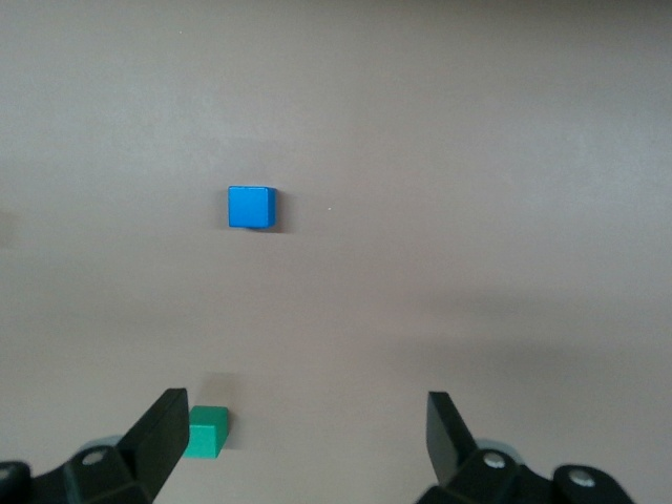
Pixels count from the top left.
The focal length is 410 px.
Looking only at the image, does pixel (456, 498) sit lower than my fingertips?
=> Yes
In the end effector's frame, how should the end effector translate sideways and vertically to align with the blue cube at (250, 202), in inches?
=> Left by 3.7 in; up by 3.3 in
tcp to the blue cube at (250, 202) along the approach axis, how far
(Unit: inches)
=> ~13.5 in
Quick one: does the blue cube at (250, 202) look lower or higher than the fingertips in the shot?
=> Higher
